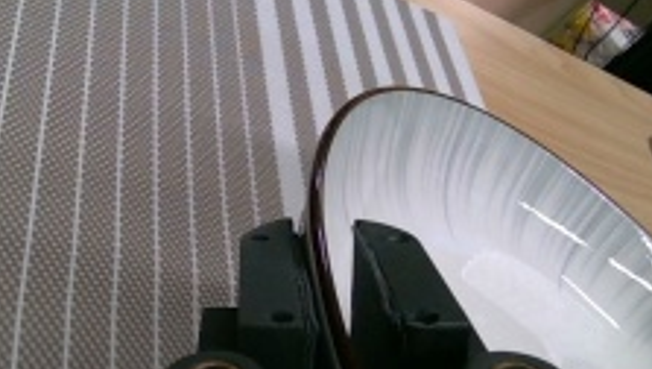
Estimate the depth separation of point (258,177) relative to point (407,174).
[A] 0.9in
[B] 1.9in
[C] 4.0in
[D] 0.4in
[B]
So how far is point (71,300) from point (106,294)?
0.4in
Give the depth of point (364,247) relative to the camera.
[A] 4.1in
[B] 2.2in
[A]
